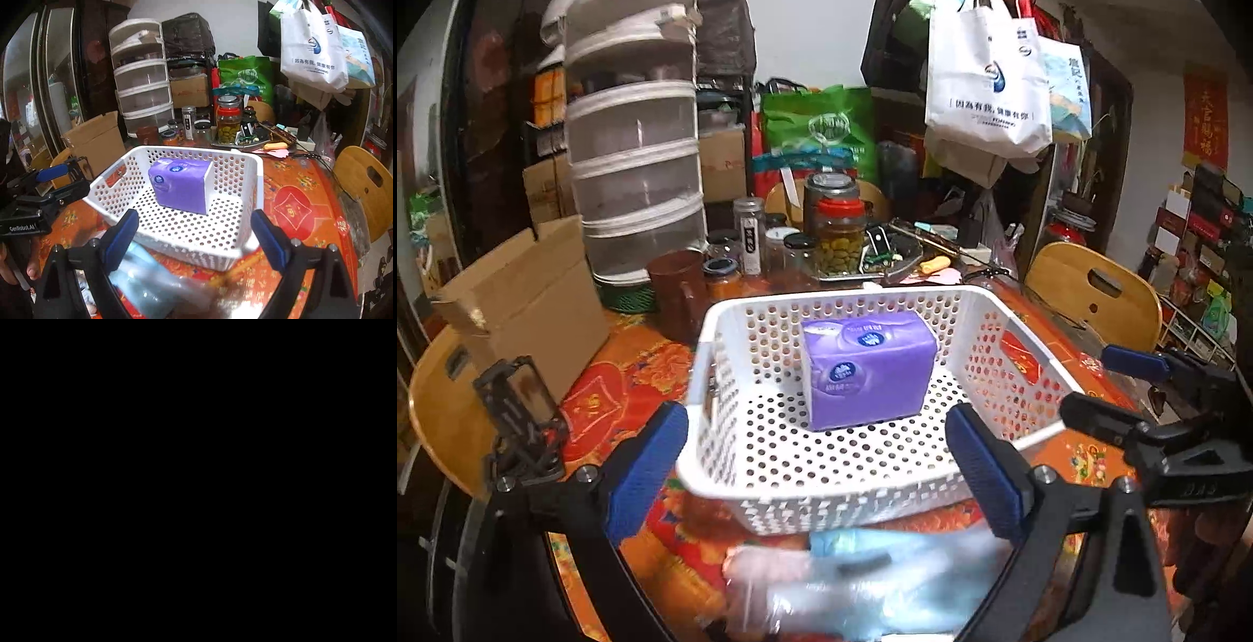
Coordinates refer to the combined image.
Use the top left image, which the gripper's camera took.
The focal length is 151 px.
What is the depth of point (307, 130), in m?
0.471
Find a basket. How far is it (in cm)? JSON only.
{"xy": [258, 186], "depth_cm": 20.7}
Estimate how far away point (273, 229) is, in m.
0.081
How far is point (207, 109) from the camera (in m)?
0.955
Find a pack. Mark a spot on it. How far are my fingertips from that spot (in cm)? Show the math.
Where the fingertips would meet: at (195, 210), depth ≈ 12.9 cm
Pack: at (180, 184), depth ≈ 28.0 cm
Ahead = object depth − fingertip depth = 28.0 − 12.9 = 15.1 cm
Right of the fingertips ≈ -2.8 cm
Down from the fingertips ≈ -0.7 cm
Straight-line distance = √(ahead² + right² + down²) = √(15.1² + (-2.8)² + (-0.7)²) = 15.4 cm
